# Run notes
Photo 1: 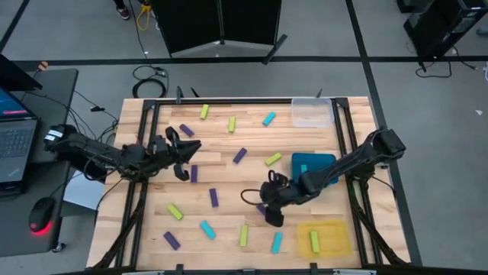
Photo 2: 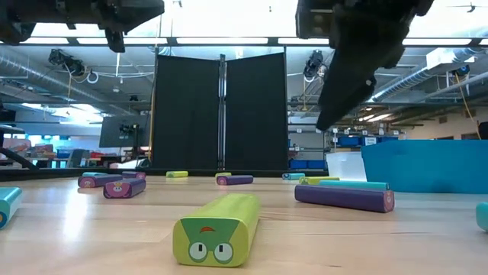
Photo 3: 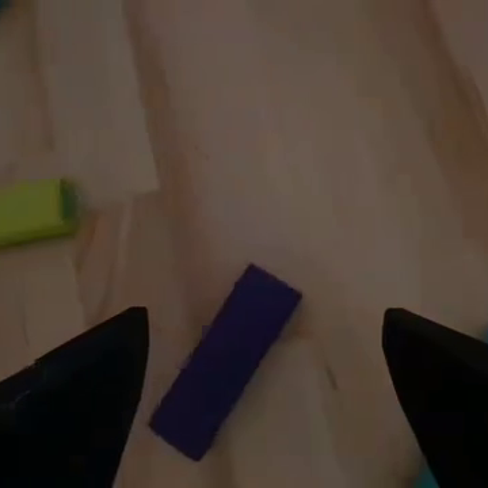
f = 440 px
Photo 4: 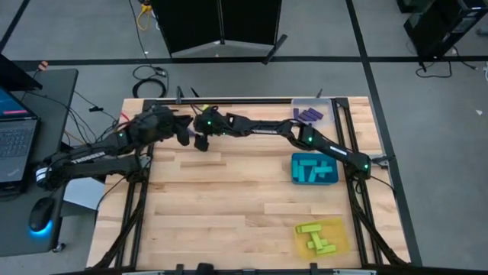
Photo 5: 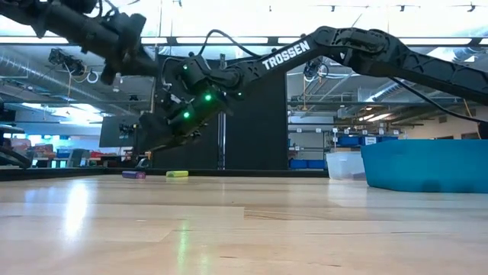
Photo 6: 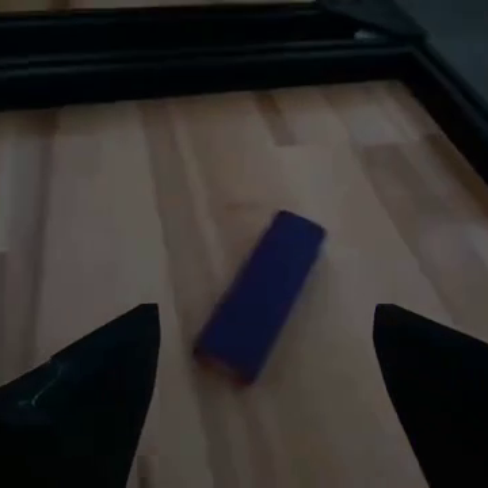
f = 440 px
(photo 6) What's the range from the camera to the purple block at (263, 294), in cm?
17.1 cm
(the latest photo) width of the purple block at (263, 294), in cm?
2.6 cm
